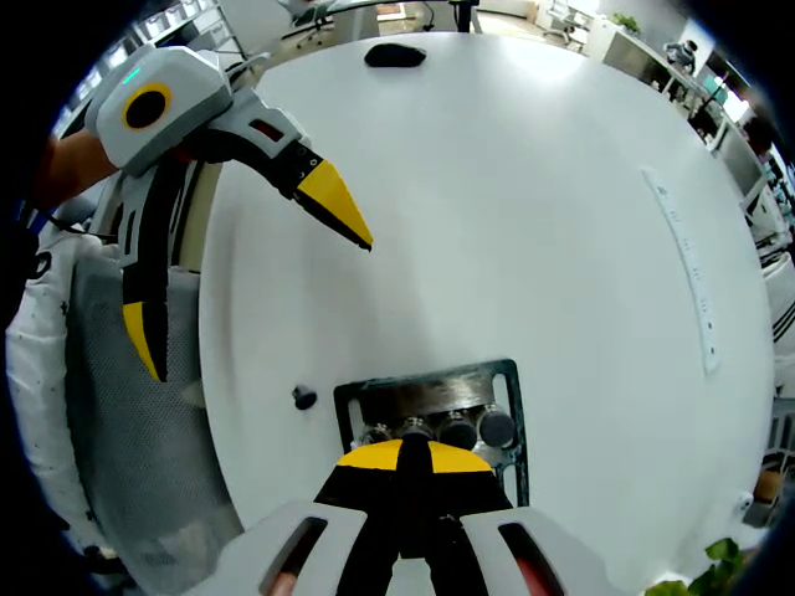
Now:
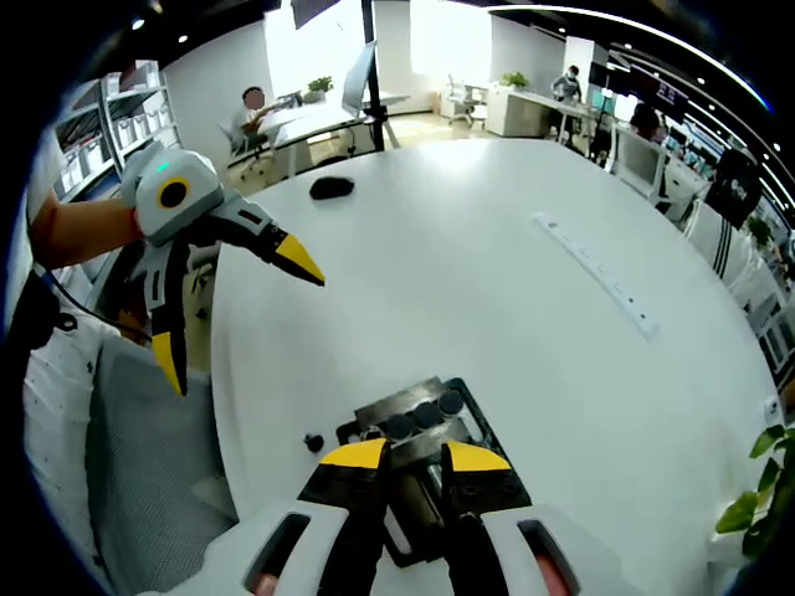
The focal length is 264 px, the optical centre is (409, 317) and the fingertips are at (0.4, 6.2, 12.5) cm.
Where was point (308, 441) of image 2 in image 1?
[297, 396]
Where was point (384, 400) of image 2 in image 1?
[408, 386]
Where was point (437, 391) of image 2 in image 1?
[483, 393]
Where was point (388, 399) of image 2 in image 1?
[413, 386]
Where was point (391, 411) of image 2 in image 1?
[415, 408]
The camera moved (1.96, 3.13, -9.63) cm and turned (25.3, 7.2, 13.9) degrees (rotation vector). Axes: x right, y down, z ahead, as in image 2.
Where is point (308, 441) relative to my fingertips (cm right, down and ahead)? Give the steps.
Same point in image 1: (297, 396)
Lens distortion: significant, but it mostly cancels in the depth
Corrected for the turn = (297, 396) rotated by (-25.3, -7.2, -13.9) degrees = (259, 613)
Disparity in y = 613 − 441 = 172 px
Pixels from centre = 613 − 317 = 296 px
Depth = (focal length × move down − pixels from centre × move ahead) ÷ disparity = (264 × 3.13 − 296 × (-9.63)) ÷ 172 = (826.32 − (-2850.48)) ÷ 172 = 3676.8 ÷ 172 = 21.4 cm
Right of the camera ≈ -9.5 cm
Down from the camera ≈ 11.5 cm
Offset = (right, down, depth) − fingertips = (-9.5, 11.5, 21.4) − (0.4, 6.2, 12.5) = (-9.9, 5.3, 8.9) cm
Between the fingers? no
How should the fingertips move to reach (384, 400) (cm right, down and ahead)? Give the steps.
Same point in image 1: (408, 386)
Lens distortion: small
Corrected for the turn = (408, 386) rotated by (-25.3, -7.2, -13.9) degrees = (408, 540)
Disparity in y = 540 − 400 = 140 px
Pixels from centre = 540 − 317 = 223 px
Depth = (focal length × move down − pixels from centre × move ahead) ÷ disparity = (264 × 3.13 − 223 × (-9.63)) ÷ 140 = (826.32 − (-2147.49)) ÷ 140 = 2973.81 ÷ 140 = 21.2 cm
Right of the camera ≈ -2.1 cm
Down from the camera ≈ 7.0 cm
Offset = (right, down, depth) − fingertips = (-2.1, 7.0, 21.2) − (0.4, 6.2, 12.5) = (-2.5, 0.8, 8.7) cm
Between the fingers? no
